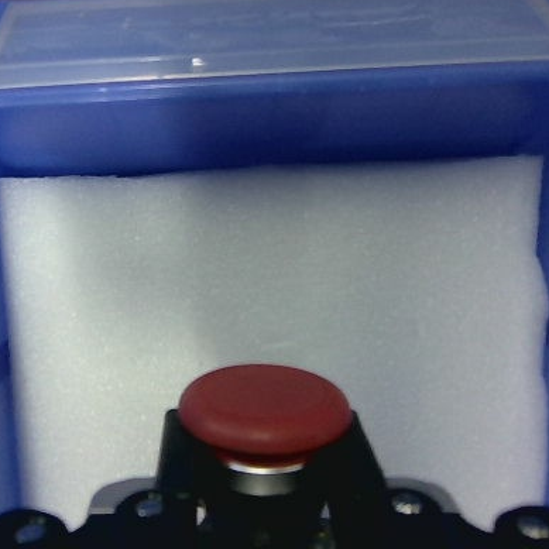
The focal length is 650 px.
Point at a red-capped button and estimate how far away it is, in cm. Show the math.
Position in the image: (258, 414)
Edge pixels: (180, 420), (349, 406)
Size in the image = √((349 − 180)² + (420 − 406)²) = 170 px
Real size ≈ 3.6 cm
Depth = focal length × real size ÷ size in the image = 650 × 3.6 ÷ 170 = 13.8 cm
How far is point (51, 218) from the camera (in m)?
0.203
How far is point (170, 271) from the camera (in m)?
0.205
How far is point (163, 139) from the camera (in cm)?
18.8
